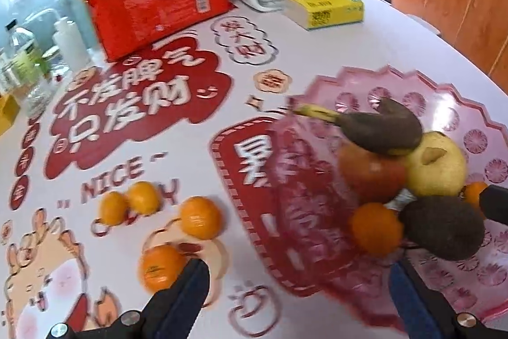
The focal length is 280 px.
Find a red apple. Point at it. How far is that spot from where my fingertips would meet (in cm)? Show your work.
Where the fingertips would meet: at (294, 262), depth ≈ 13.1 cm
Red apple: at (375, 177), depth ≈ 22.0 cm
Forward = object depth − fingertip depth = 22.0 − 13.1 = 8.9 cm
Right of the fingertips ≈ 6.6 cm
Down from the fingertips ≈ -4.6 cm
Total distance = √(forward² + right² + down²) = √(8.9² + 6.6² + (-4.6)²) = 12.0 cm
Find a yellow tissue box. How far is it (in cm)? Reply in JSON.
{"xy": [340, 6], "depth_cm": 42.4}
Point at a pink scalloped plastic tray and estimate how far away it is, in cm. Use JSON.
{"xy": [315, 205], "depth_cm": 22.9}
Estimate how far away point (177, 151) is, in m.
0.297
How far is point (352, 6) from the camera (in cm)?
43.3
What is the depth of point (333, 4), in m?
0.420
